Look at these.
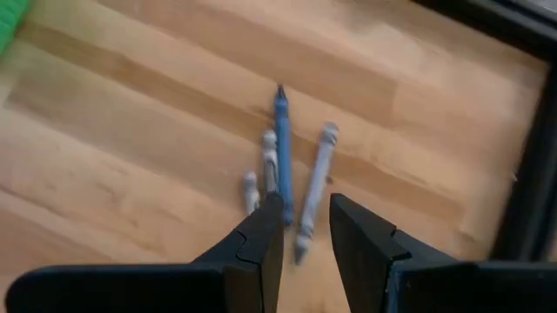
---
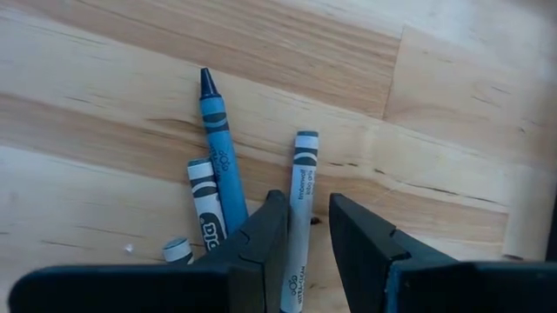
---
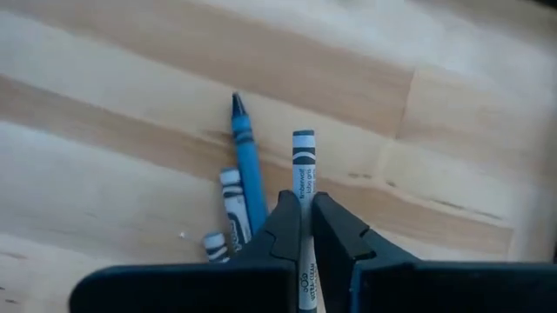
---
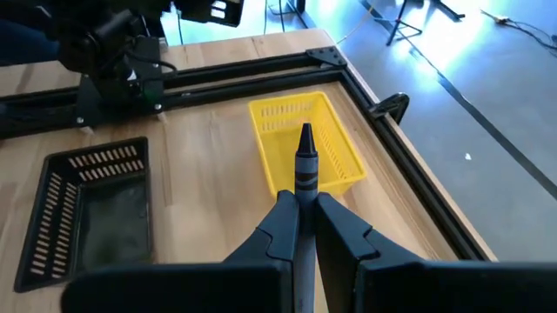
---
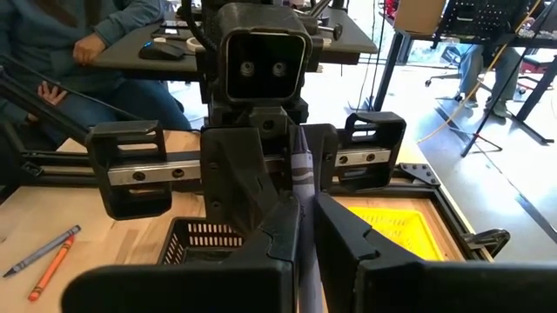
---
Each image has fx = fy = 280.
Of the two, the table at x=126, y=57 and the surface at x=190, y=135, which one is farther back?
The table at x=126, y=57.
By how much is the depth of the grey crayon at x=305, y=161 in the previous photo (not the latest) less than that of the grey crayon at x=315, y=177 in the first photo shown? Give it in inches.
3.5 inches.
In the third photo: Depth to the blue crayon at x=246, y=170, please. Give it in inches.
4.8 inches.
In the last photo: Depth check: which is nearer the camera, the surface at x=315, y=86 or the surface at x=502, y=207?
The surface at x=502, y=207.
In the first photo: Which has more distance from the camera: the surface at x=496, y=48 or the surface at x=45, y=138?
The surface at x=496, y=48.
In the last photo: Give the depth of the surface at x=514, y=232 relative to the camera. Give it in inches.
62.4 inches.
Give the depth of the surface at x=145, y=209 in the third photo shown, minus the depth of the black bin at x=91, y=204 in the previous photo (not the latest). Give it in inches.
-8.8 inches.
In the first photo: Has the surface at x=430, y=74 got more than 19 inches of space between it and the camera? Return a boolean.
False
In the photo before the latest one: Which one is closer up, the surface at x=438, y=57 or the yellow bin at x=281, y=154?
The yellow bin at x=281, y=154.
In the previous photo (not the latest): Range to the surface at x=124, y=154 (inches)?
13.8 inches.
